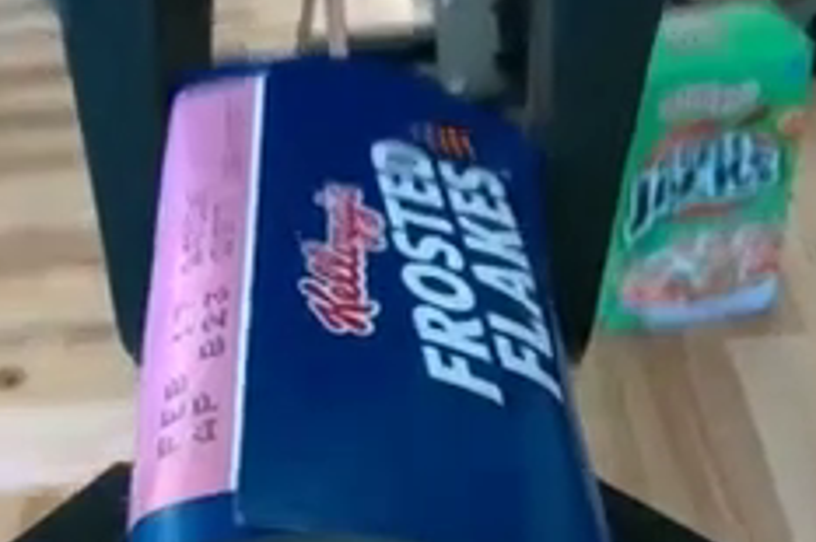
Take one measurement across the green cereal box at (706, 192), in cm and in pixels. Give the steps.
Physical size ~ 13.2 cm
Opposite edges: (683, 328), (739, 4)
Size in pixels = sqrt((739 - 683)**2 + (328 - 4)**2) = 329 px
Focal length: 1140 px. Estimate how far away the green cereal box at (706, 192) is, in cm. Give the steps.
Distance from the camera = focal length * physical size / size in pixels = 1140 * 13.2 / 329 = 45.7 cm
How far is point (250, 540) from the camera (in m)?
0.077
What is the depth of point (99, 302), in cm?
27.4
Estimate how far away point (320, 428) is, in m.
0.082
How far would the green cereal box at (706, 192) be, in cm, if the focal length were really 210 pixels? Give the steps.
Distance from the camera = focal length * physical size / size in pixels = 210 * 13.2 / 329 = 8.4 cm
